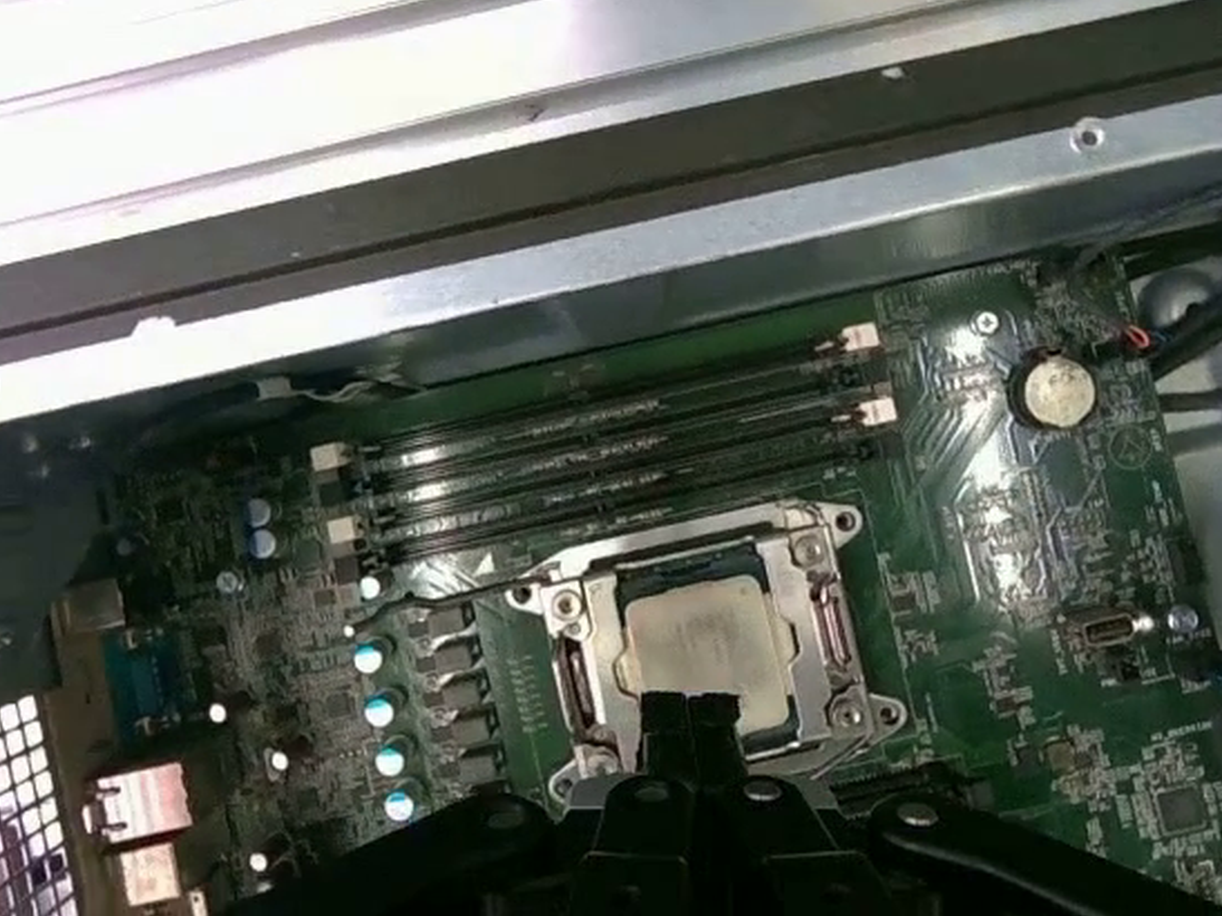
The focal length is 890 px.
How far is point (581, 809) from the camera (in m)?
0.114
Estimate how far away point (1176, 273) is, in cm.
27.0
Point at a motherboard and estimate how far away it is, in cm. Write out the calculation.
Location: (881, 514)
Opposite edges: (211, 755), (1200, 572)
Size in pixels = sqrt((1200 - 211)^2 + (755 - 572)^2) = 1006 px
Actual size ≈ 27.9 cm
Depth = focal length * actual size / size in pixels = 890 * 27.9 / 1006 = 24.7 cm
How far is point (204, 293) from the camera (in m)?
0.107
